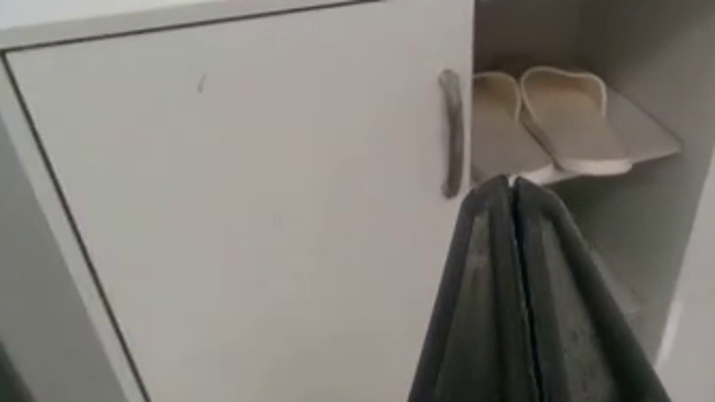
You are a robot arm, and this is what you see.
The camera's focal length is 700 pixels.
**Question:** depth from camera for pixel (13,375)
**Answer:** 90.3 centimetres

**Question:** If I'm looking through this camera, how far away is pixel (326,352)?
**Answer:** 61.9 centimetres

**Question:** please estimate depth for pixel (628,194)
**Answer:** 77.9 centimetres

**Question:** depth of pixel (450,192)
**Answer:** 53.8 centimetres

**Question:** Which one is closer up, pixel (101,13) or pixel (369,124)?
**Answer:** Pixel (101,13)

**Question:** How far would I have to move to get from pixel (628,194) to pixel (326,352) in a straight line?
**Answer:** 40.1 centimetres

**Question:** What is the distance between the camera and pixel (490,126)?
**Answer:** 70.0 centimetres

